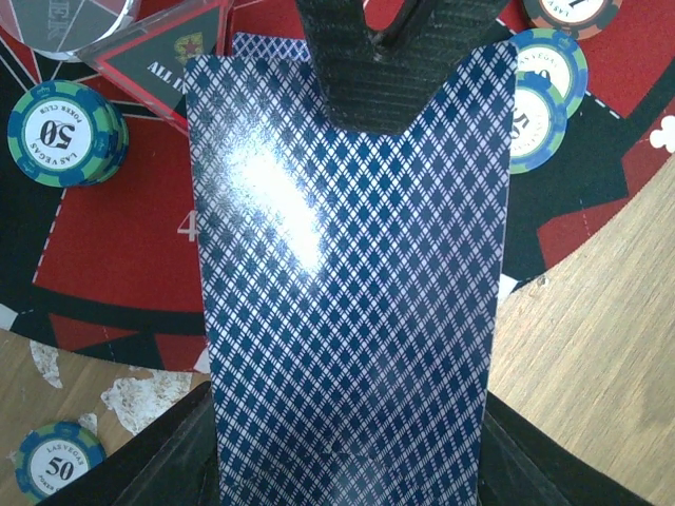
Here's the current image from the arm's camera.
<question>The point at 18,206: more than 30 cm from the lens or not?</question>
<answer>no</answer>
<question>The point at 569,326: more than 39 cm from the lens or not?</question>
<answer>no</answer>
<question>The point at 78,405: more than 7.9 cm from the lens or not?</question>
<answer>yes</answer>
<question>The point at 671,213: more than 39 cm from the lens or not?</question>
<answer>no</answer>
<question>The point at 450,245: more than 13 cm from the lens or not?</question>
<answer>no</answer>
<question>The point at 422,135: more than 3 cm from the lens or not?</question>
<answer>yes</answer>
